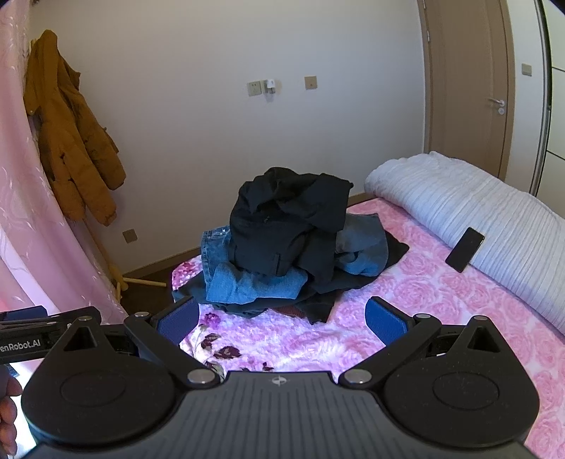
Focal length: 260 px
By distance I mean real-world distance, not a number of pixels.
point (169, 212) distance from point (334, 203)	4.4 ft
depth at point (169, 212)	5.2 ft
farther of point (330, 301) and point (298, 80)	point (298, 80)
point (439, 123) minus point (334, 203) depth	4.2 ft
point (388, 189) depth (from camera)	3.4 ft
Euclidean point (298, 80)–point (464, 49)	4.6 ft
distance from camera to point (464, 49)	4.2 ft
